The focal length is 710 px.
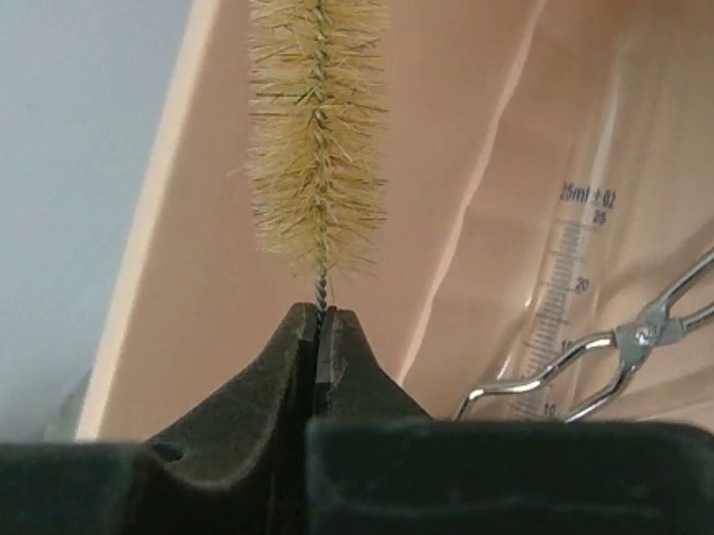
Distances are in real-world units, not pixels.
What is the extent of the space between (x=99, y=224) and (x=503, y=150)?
0.778 feet

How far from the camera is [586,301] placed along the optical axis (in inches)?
9.32

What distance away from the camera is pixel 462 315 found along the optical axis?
0.797 feet

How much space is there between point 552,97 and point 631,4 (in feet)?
0.130

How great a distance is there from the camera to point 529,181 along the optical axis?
23.3cm

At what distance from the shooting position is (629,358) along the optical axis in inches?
8.92

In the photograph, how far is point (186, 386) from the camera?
18.7 centimetres

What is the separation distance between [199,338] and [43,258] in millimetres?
237

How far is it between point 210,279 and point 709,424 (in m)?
0.150

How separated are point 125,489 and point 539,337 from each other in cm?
22.3

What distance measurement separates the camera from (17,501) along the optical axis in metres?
0.033

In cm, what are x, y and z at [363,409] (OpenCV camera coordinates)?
(0.1, 1.8, 9.2)

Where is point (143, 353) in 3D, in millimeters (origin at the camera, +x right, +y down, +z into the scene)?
(-53, 21, 176)

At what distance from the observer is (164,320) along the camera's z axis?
176 mm

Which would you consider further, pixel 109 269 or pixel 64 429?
pixel 64 429

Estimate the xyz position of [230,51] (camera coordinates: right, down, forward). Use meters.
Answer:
(-0.029, -0.049, 0.159)

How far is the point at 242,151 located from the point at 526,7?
0.104 metres

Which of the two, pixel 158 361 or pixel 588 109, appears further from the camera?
pixel 588 109

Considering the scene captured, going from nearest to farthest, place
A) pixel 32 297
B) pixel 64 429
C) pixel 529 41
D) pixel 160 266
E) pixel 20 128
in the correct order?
pixel 160 266 → pixel 529 41 → pixel 20 128 → pixel 32 297 → pixel 64 429

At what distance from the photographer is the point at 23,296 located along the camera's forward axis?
0.405m

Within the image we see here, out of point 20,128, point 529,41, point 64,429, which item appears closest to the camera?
point 529,41

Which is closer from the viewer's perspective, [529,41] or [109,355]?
[109,355]

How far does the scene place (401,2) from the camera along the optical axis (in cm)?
18.3
